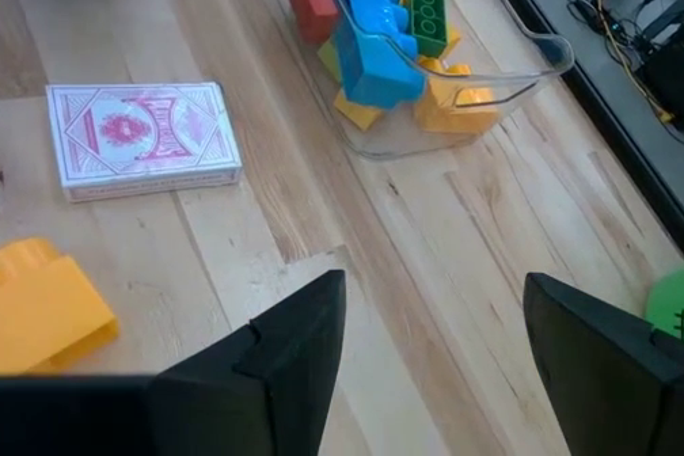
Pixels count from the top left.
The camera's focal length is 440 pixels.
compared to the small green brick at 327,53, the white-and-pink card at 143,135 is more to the left in this shot.
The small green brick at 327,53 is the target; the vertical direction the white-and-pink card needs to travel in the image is up.
